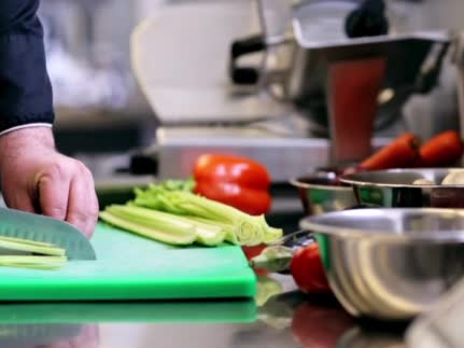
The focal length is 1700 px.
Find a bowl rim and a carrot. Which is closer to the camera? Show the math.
Bowl rim: pixel (412, 234), depth: about 151.7 cm
Carrot: pixel (394, 154), depth: about 225.9 cm
Comparison: 151.7 < 225.9
Closer to the camera: bowl rim
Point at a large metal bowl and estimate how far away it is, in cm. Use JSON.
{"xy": [441, 194], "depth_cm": 185.6}
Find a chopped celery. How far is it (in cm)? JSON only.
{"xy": [208, 211], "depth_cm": 216.6}
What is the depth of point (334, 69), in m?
2.55
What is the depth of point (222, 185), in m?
2.44
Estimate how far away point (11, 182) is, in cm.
208.8
